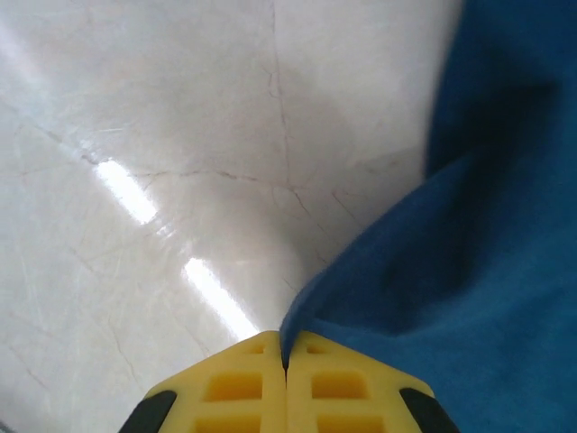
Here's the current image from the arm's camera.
Measured from the camera, the blue t-shirt located at (469, 271) is 4.9 inches away.
The blue t-shirt located at (469, 271) and the spot at pixel (227, 66) are 4.1 inches apart.
Out of the spot at pixel (170, 63) and the spot at pixel (105, 307), closest to the camera is the spot at pixel (170, 63).
Seen from the camera, the spot at pixel (103, 287) lies at a depth of 4.9 inches.
The image puts the spot at pixel (71, 186) at a depth of 4.4 inches.
